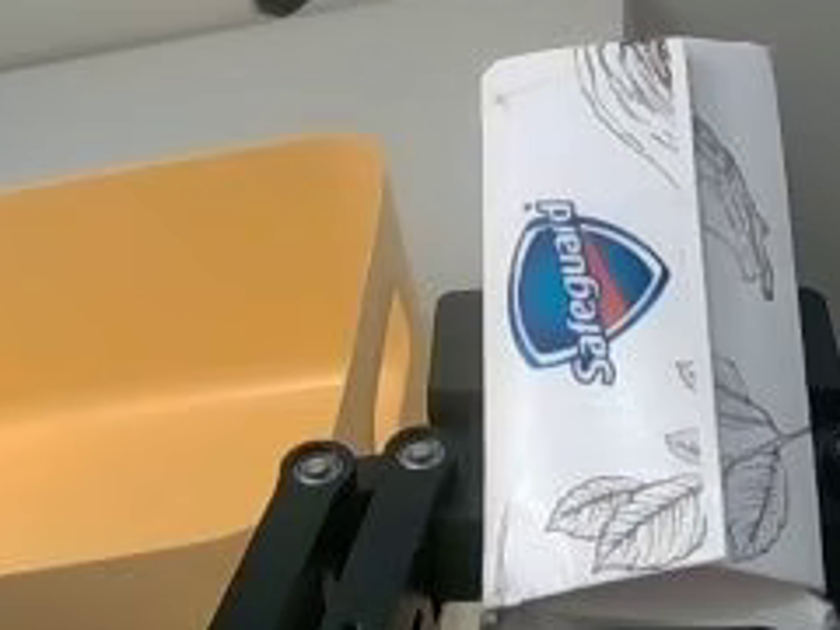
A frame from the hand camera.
> Is the pack at (617, 365) more than 2 inches wide, edge to edge?
(A) Yes
(B) No
B
